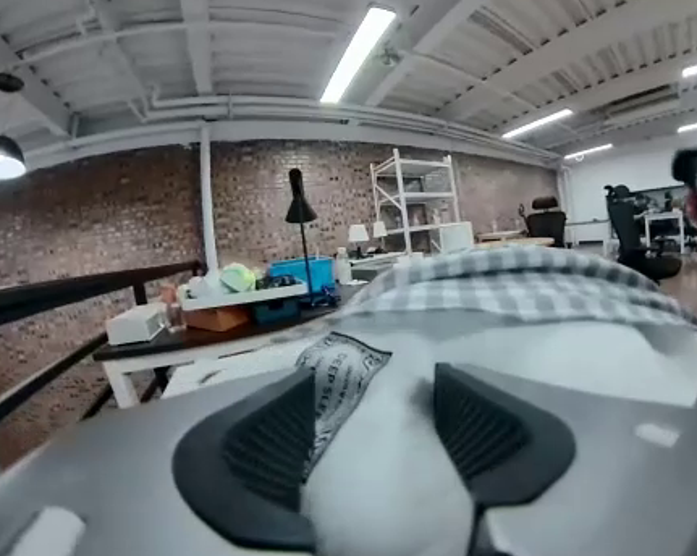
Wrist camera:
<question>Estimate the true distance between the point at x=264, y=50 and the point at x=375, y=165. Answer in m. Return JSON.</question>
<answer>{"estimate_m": 1.999}</answer>
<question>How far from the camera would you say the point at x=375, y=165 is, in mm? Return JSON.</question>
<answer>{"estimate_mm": 3180}</answer>
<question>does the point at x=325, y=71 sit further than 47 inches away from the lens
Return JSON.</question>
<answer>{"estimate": true}</answer>
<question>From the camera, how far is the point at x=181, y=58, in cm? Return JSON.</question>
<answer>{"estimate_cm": 153.5}</answer>
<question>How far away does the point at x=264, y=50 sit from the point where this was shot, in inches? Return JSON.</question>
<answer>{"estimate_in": 68.2}</answer>
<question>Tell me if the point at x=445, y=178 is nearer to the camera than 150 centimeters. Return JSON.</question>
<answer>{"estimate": false}</answer>
